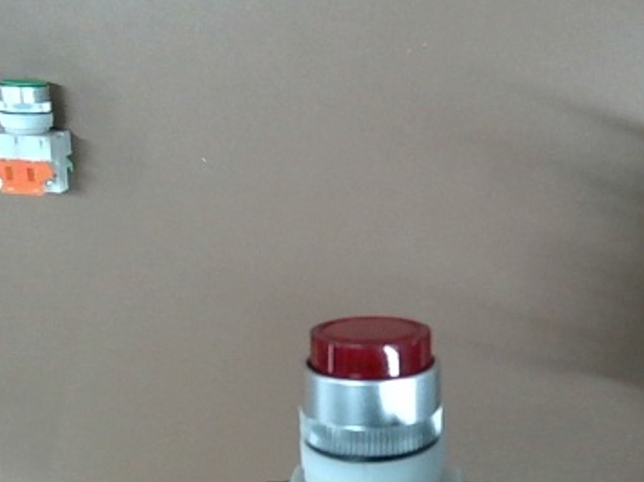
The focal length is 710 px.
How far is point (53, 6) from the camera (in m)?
0.40
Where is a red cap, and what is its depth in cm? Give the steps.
Position in the image: (360, 347)
Opposite edges: (311, 348), (430, 348)
Size in pixels = 430 - 311 = 119 px
Physical size ≈ 2.2 cm
Distance = focal length × physical size / size in pixels = 710 × 2.2 / 119 = 13.1 cm
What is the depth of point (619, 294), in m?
0.47
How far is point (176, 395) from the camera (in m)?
0.48
